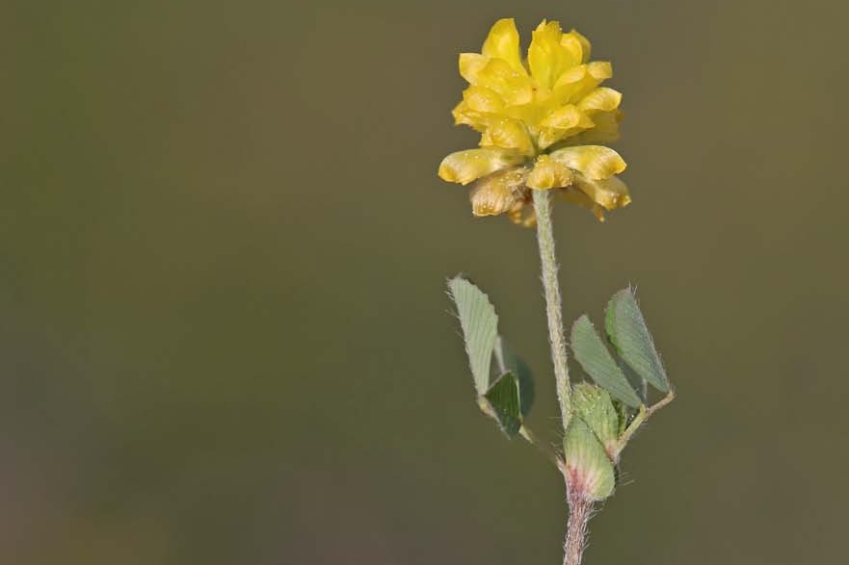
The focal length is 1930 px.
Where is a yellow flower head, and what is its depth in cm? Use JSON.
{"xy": [538, 124], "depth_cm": 11.2}
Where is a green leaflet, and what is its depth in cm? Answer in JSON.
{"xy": [491, 359], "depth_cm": 11.2}
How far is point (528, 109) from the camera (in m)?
0.111
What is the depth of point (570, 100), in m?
0.112
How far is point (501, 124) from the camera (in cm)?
11.2
